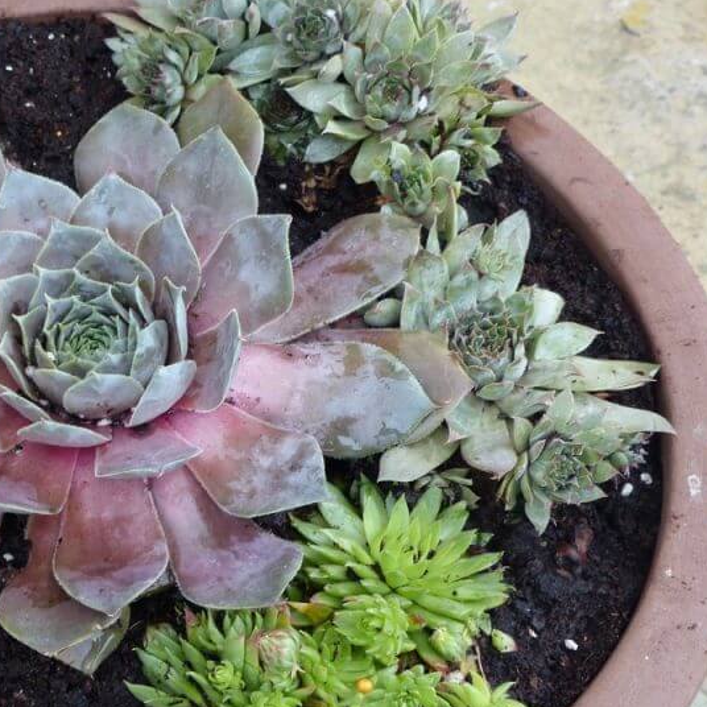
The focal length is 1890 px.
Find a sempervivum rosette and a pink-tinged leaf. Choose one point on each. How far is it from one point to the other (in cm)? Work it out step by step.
Sempervivum rosette: pixel (118, 364), depth ≈ 51.9 cm
Pink-tinged leaf: pixel (331, 393), depth ≈ 54.6 cm
Offset in the image plane ≈ 6.2 cm
Depth offset = 54.6 − 51.9 = 2.7 cm
Total distance = √(offset in the image plane² + depth offset²) = √(6.2² + 2.7²) = 6.8 cm
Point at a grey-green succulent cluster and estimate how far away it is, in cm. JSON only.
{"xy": [319, 46], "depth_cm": 61.4}
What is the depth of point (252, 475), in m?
0.529
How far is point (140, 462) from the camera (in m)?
0.516
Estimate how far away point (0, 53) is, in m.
0.682
